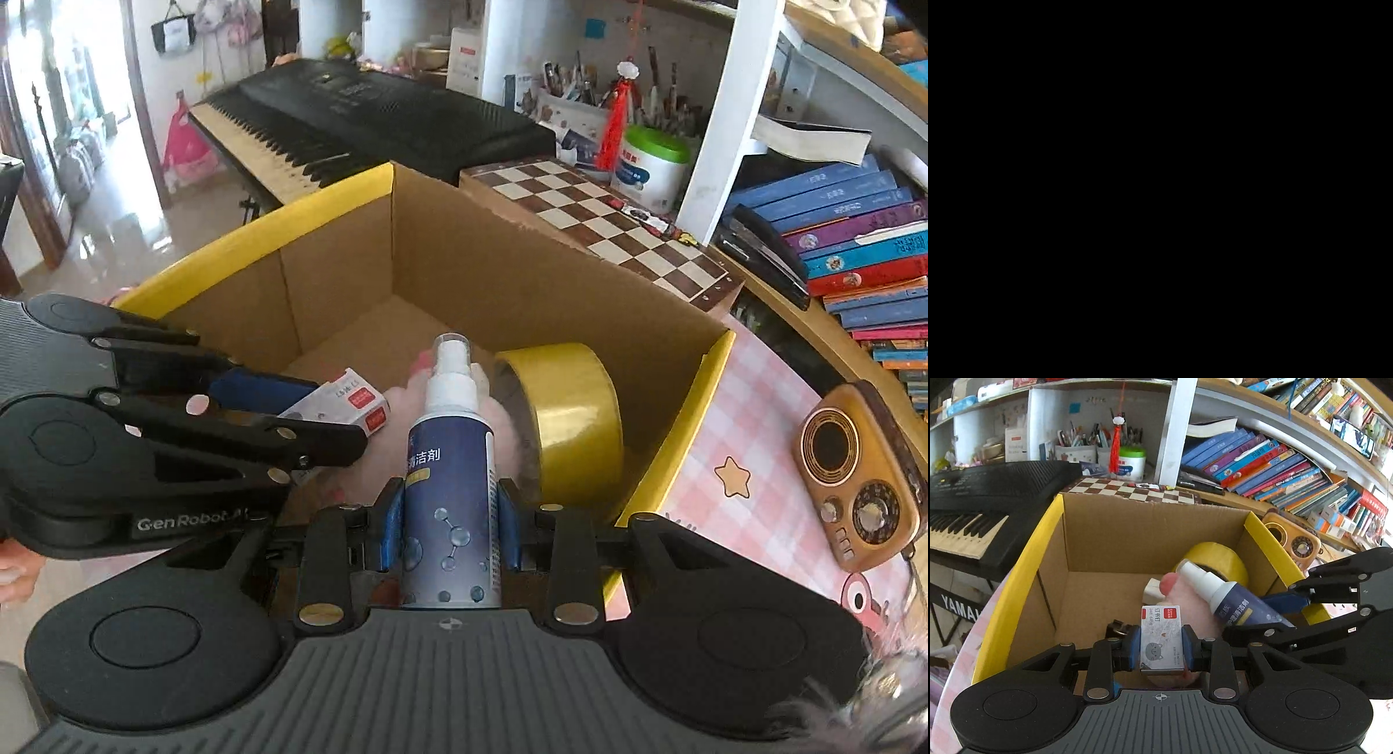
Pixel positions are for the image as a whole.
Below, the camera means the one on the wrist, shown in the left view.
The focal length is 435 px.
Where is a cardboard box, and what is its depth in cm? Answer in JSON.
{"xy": [326, 200], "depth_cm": 24.2}
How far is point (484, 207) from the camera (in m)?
0.242
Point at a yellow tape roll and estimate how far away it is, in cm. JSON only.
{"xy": [572, 418], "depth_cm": 19.0}
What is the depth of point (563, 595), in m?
0.060
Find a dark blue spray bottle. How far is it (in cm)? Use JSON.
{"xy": [450, 500], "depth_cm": 12.3}
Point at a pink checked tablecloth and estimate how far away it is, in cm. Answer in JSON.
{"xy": [755, 418], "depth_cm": 29.9}
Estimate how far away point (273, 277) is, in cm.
24.5
